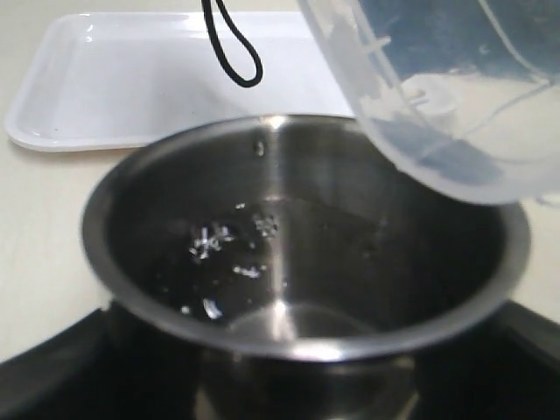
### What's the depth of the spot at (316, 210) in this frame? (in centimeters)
~12.9cm

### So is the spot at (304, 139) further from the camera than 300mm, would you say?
no

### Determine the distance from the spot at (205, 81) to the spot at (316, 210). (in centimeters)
~20.6cm

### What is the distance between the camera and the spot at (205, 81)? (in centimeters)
~30.7cm

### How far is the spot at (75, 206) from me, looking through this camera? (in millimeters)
~198mm

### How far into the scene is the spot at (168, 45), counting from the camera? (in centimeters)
~34.9cm

